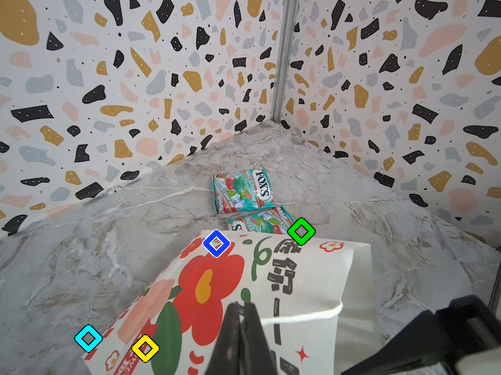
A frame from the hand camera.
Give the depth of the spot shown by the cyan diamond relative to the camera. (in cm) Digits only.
31.3
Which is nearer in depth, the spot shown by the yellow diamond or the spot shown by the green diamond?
spot shown by the yellow diamond
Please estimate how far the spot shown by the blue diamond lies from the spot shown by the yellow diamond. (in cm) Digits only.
11.8
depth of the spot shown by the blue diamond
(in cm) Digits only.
25.7
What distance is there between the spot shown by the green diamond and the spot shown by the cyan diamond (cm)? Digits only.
42.8
